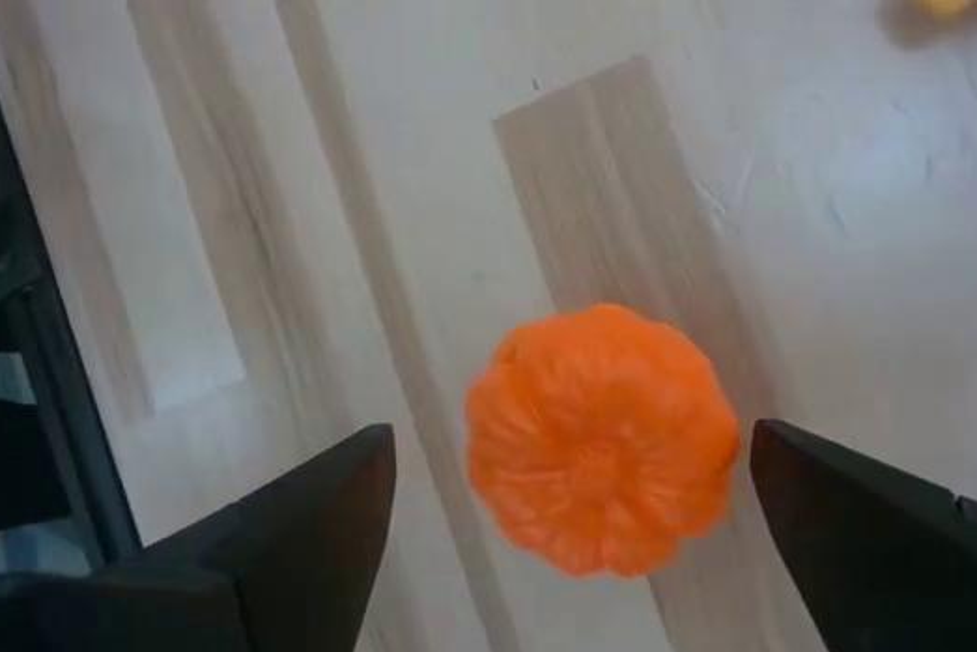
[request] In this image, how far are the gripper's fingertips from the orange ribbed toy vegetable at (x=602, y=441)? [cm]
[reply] 0.6 centimetres
